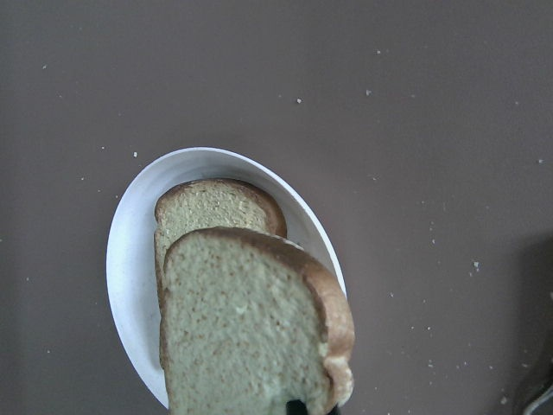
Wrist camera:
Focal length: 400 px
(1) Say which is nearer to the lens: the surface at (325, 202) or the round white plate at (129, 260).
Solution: Looks like the surface at (325, 202).
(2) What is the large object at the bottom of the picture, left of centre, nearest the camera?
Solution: It is a slice of bread.
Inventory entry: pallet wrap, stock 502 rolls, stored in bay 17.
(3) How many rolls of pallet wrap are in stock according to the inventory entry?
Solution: There are 502 rolls of pallet wrap in stock.
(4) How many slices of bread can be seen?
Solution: Two slices of bread can be seen.
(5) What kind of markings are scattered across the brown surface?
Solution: Small pale specks are scattered across it.
